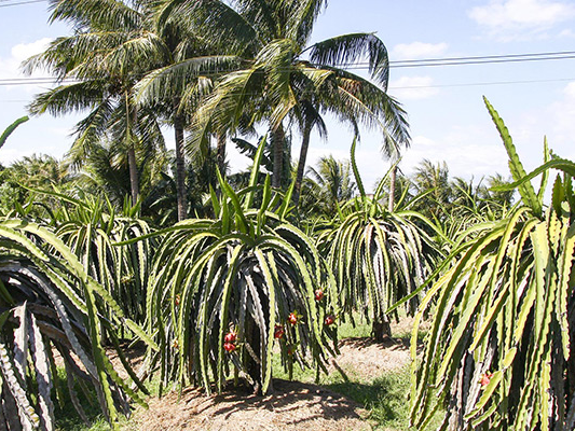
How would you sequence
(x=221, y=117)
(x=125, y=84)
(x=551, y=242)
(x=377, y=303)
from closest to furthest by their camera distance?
(x=551, y=242), (x=377, y=303), (x=221, y=117), (x=125, y=84)

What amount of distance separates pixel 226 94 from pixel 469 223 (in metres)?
6.47

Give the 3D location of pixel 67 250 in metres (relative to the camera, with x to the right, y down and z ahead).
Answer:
(-0.83, 0.13, 2.09)

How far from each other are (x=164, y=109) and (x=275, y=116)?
7420 mm

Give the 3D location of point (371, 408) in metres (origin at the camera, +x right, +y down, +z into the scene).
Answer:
(0.76, 1.76, 5.28)

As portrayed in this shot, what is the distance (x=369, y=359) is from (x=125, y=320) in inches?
217

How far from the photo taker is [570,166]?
260cm

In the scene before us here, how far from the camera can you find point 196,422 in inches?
177

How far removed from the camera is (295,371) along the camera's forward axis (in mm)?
6937

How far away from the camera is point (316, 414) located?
4.67 m

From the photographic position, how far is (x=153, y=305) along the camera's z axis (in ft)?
15.2

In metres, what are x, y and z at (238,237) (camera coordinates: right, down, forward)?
(-0.38, 0.17, 4.44)

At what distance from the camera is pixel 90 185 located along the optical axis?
23.5 meters

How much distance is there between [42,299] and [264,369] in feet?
8.58

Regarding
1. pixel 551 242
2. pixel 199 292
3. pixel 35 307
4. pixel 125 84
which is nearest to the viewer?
pixel 35 307

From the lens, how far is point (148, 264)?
23.1 feet

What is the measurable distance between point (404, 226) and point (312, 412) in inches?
108

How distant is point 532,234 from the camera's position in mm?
2699

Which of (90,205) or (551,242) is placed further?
(90,205)

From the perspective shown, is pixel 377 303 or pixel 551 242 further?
pixel 377 303

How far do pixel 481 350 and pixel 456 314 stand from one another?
33cm

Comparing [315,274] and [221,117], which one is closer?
[315,274]

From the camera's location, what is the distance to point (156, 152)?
21.0 meters
